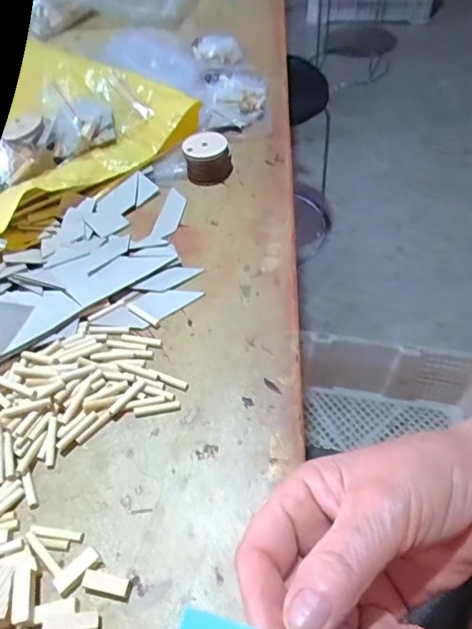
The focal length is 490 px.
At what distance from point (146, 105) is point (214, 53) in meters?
0.13

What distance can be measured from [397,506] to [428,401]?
3.044 feet

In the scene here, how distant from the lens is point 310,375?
1.11m

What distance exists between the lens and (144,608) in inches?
10.00

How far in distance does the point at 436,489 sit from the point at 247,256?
0.25 m

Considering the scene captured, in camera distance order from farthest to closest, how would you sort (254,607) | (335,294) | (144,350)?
(335,294)
(144,350)
(254,607)

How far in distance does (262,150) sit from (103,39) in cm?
37.2

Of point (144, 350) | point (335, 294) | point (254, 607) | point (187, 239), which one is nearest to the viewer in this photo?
point (254, 607)

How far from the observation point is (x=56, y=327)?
36.0 cm

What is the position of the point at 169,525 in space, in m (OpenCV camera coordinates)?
(-0.037, 0.119, 0.277)

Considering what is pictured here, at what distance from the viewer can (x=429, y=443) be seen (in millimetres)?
209

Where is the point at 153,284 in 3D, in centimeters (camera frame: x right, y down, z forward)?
(-6.6, -2.4, 39.3)

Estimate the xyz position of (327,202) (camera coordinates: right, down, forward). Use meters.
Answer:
(0.294, -0.361, 1.582)

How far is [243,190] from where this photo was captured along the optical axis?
1.518 feet

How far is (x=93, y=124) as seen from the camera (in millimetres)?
489

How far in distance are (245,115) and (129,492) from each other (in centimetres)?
39.7

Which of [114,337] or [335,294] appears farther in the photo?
[335,294]

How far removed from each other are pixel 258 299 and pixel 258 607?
9.15 inches

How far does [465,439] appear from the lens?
0.707 ft

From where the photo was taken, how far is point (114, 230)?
439 mm

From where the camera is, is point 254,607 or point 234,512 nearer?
point 254,607

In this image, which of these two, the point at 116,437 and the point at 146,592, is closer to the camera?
the point at 146,592

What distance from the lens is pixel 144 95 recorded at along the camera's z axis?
0.51 meters
